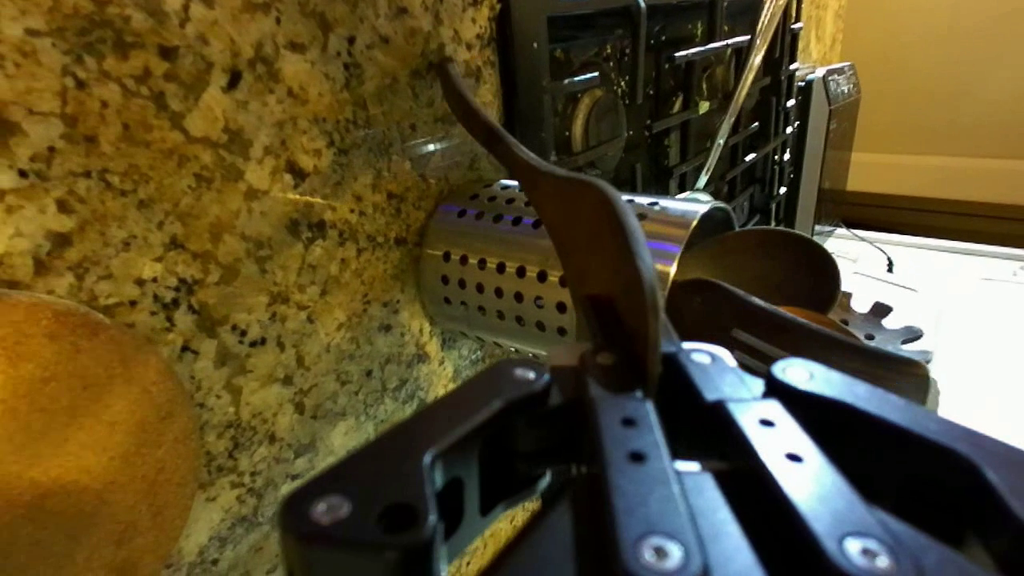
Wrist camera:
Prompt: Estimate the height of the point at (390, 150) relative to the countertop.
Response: Its height is 0.0 centimeters.

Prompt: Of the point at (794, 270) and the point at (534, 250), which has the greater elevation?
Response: The point at (794, 270) is higher.

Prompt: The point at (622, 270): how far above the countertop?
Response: It's 22.5 centimeters up.

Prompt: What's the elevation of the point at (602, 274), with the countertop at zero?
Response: Its height is 21.7 centimeters.

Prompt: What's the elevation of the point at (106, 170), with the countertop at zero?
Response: It's 0.0 centimeters up.

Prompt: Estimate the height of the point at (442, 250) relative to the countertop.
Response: It's 2.4 centimeters up.

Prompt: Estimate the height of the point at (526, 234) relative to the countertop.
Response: Its height is 8.3 centimeters.

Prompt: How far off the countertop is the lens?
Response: It's 29.3 centimeters up.

